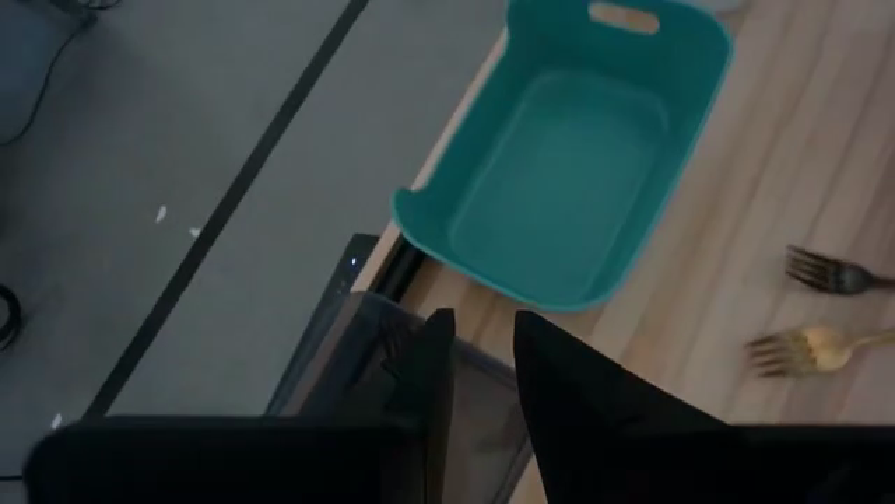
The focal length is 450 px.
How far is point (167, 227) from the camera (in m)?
1.516
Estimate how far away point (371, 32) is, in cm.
155.5
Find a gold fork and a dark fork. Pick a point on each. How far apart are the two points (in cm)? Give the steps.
Gold fork: pixel (808, 350), depth ≈ 26.9 cm
Dark fork: pixel (831, 275), depth ≈ 27.5 cm
Gap in the image plane ≈ 4.9 cm
Depth gap = 27.5 - 26.9 = 0.6 cm
Total distance = √(gap in the image plane² + depth gap²) = √(4.9² + 0.6²) = 4.9 cm
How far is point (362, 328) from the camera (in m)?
0.293
